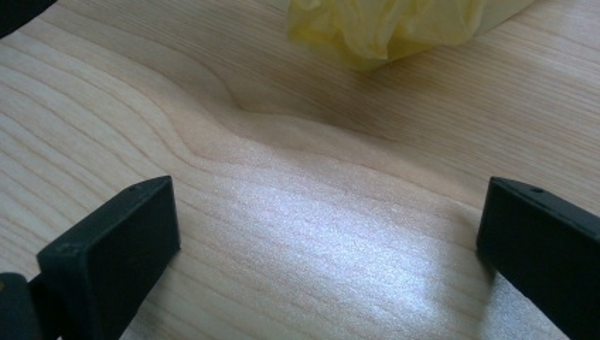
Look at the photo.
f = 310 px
> please estimate depth for the point at (125, 94)
0.124m
> Please tell me the depth of the point at (191, 231) as seen from the camera.
0.099m
> Estimate the distance from the camera to the point at (164, 169).
0.109m
